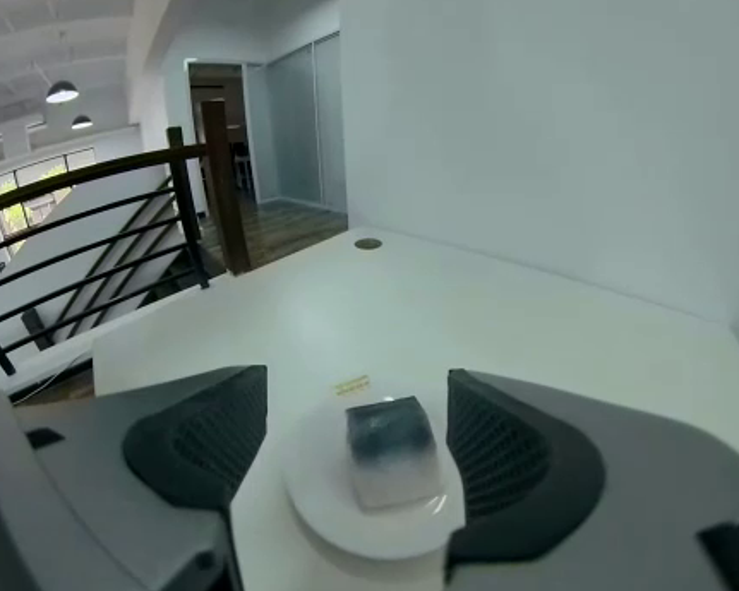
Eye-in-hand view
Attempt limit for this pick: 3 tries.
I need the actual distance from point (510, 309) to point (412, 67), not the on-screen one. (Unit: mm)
479

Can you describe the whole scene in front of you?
A white tabletop stands against a plain wall, with a plate holding a dark-and-white block-like item between two grey and black gripper fingers. To the left is a dark railing with horizontal bars, and beyond it are hanging lamps and a window. Further back, a doorway and frosted panels stand over a wood-look floor.

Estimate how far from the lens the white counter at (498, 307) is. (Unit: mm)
356

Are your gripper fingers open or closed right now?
The gripper fingers are open, with a gap between them.

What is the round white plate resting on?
The plate is resting on a white table.

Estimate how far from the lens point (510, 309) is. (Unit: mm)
350

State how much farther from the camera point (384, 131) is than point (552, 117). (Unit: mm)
197

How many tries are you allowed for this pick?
You are allowed 3 tries for this pick.

